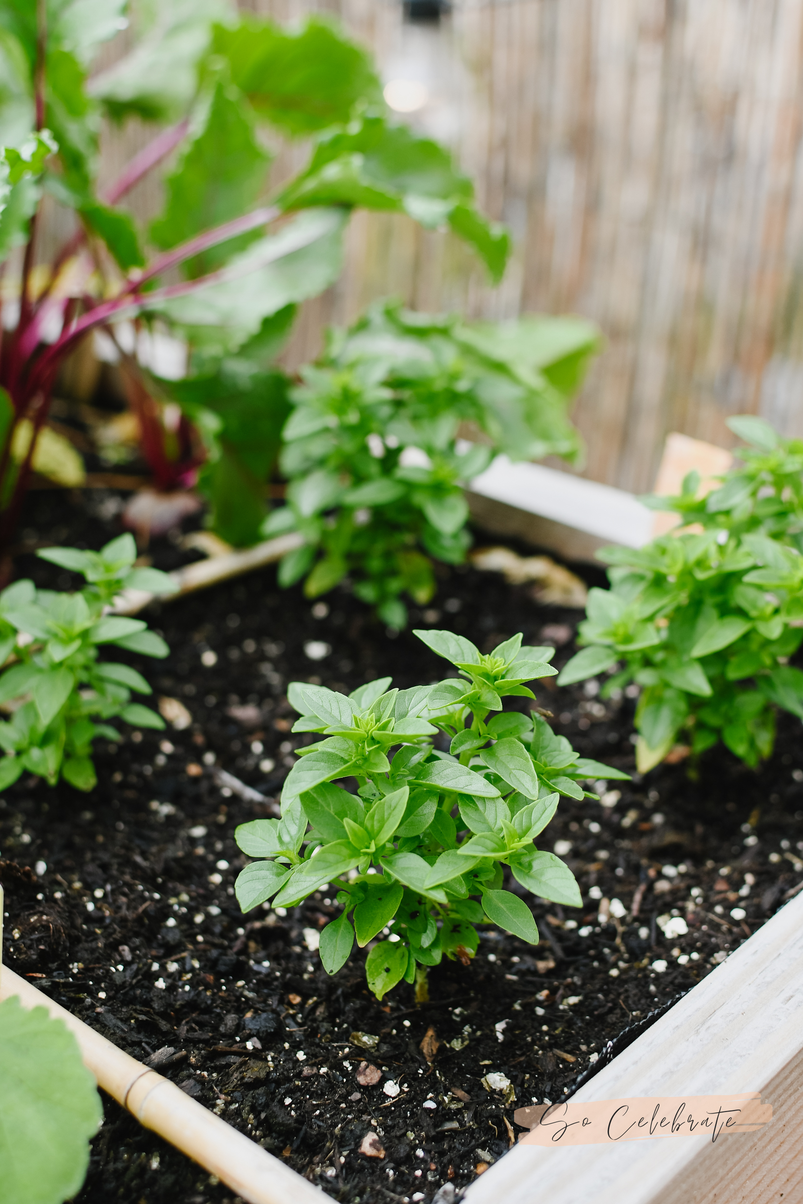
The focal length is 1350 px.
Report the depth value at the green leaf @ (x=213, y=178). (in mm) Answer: Approximately 898 mm
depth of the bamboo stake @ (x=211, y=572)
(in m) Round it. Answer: Approximately 0.87 m
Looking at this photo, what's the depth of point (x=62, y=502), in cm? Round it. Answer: Approximately 98 cm
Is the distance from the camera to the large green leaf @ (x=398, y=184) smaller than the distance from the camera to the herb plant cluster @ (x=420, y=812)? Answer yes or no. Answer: No
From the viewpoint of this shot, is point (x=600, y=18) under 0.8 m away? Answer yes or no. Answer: No
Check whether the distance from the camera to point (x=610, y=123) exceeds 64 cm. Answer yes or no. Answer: Yes
